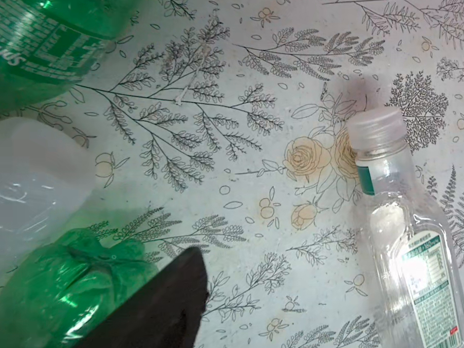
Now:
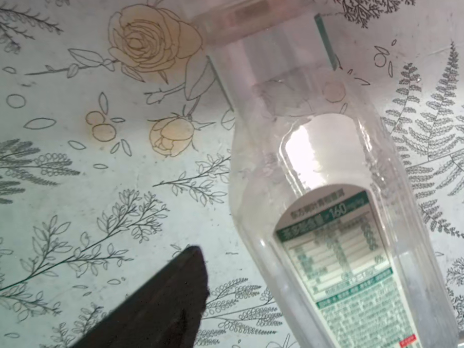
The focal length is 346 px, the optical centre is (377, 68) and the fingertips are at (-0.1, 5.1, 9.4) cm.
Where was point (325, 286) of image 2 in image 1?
[419, 289]
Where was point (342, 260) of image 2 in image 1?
[428, 274]
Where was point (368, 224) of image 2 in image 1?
[439, 254]
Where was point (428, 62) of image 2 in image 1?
[441, 176]
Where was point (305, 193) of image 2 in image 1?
[415, 234]
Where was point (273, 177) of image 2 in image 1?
[400, 225]
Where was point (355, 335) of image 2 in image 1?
[430, 324]
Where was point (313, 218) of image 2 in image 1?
[417, 248]
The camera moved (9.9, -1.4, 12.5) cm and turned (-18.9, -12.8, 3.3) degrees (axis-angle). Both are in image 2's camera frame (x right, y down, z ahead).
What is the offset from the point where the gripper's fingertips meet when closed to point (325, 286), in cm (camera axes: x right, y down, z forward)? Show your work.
Match in image 1: (419, 289)
Lens distortion: small
Corrected for the turn = (419, 289) rotated by (18.9, 12.8, -3.3) degrees = (499, 154)
Shift in x = 499 - 325 = 174 px
Pixels from centre = 499 - 377 = 122 px
Depth = (focal length * move right - pixels from centre * move ahead) / shift = (346 * 9.9 - 122 * 12.5) / 174 = (3425.4 - 1525) / 174 = 1900.4 / 174 = 10.9 cm
Right of the camera ≈ -1.6 cm
Down from the camera ≈ 6.3 cm
Offset = (right, down, depth) - fingertips = (-1.6, 6.3, 10.9) - (-0.1, 5.1, 9.4) = (-1.5, 1.2, 1.5) cm
Between the fingers? no
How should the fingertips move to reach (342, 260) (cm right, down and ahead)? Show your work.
Match in image 1: (428, 274)
Lens distortion: small
Corrected for the turn = (428, 274) rotated by (18.9, 12.8, -3.3) degrees = (508, 143)
Shift in x = 508 - 342 = 166 px
Pixels from centre = 508 - 377 = 131 px
Depth = (focal length * move right - pixels from centre * move ahead) / shift = (346 * 9.9 - 131 * 12.5) / 166 = (3425.4 - 1637.5) / 166 = 1787.9 / 166 = 10.8 cm
Right of the camera ≈ -1.1 cm
Down from the camera ≈ 5.6 cm
Offset = (right, down, depth) - fingertips = (-1.1, 5.6, 10.8) - (-0.1, 5.1, 9.4) = (-1.0, 0.5, 1.4) cm
Between the fingers? maybe
